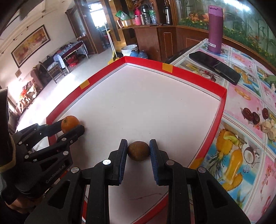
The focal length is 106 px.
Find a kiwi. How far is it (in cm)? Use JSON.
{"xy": [138, 150], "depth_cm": 11.0}
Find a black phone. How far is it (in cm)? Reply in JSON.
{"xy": [213, 66], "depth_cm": 21.2}
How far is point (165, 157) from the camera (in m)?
0.086
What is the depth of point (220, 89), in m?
0.133
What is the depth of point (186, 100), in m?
0.161
